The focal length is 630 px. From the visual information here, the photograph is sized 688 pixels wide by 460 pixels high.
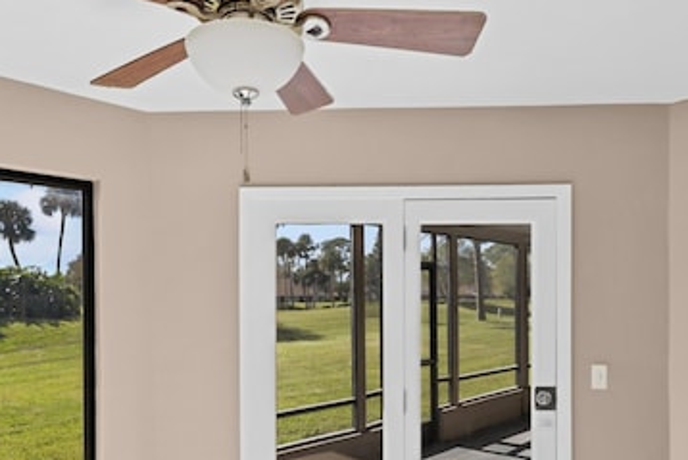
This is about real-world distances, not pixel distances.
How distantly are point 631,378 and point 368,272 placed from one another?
4.23 ft

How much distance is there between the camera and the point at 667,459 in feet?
9.42

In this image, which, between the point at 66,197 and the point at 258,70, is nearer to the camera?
the point at 258,70

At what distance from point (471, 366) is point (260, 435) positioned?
1.06m

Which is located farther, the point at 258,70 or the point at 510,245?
the point at 510,245

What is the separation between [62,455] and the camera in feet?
8.91

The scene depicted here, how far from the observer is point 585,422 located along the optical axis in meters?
2.90

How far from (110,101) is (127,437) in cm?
156

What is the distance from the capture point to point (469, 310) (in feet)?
9.82

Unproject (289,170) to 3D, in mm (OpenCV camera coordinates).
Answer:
(-266, -276, 3016)

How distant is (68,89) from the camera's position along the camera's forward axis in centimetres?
273

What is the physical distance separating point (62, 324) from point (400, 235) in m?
1.61

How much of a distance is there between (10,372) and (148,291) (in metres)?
0.70

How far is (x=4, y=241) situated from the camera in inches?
103

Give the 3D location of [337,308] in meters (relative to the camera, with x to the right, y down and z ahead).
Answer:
(-0.04, 0.38, 2.98)

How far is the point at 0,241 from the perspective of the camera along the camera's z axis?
261 cm

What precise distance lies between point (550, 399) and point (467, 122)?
1341 millimetres

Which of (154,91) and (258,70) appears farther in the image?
(154,91)

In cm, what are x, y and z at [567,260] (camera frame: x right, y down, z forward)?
(102, 15, 295)

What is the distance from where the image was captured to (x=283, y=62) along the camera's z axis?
1.32 metres

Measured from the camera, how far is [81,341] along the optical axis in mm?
2812
